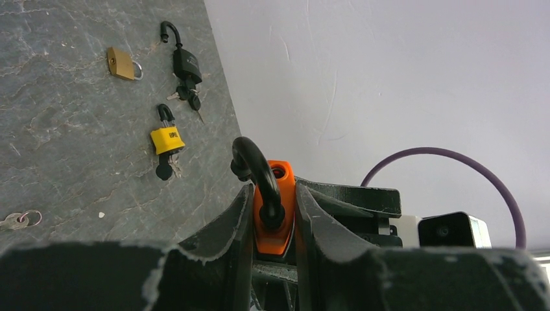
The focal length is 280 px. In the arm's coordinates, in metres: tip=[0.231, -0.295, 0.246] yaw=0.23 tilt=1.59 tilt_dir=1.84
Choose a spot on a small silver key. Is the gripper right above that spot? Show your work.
Small silver key: at (10, 223)
Going straight down, the gripper lands: left of the image
Error right in the image: about 0.000 m
Error up in the image: about 0.028 m
Image right, in the arm's axes = (cos(yaw), sin(yaw)) = (cos(0.23), sin(0.23)) = (0.974, 0.228)
Image up, in the arm's axes = (-sin(yaw), cos(yaw)) = (-0.228, 0.974)
Move = error right * image right + error up * image up = 0.000 * (0.974, 0.228) + 0.028 * (-0.228, 0.974) = (-0.006, 0.027) m
Goal = tip + move = (0.231, -0.295) + (-0.006, 0.027) = (0.225, -0.268) m
Distance to move = sqrt((-0.006)^2 + 0.027^2) = 0.028 m
Lined up (within 0.02 m)? 0.028 >= 0.02, so no
